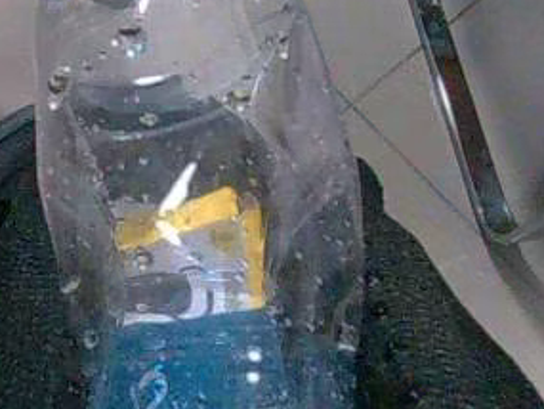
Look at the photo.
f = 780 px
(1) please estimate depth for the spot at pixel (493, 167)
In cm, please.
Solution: Approx. 75.1 cm
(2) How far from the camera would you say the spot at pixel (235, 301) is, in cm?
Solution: Approx. 6.7 cm
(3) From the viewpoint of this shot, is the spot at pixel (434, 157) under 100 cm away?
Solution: Yes
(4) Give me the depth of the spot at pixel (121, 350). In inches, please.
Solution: Approx. 2.6 in
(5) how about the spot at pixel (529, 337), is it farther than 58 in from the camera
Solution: No
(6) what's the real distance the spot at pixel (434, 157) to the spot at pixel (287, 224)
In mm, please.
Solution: Approx. 702 mm
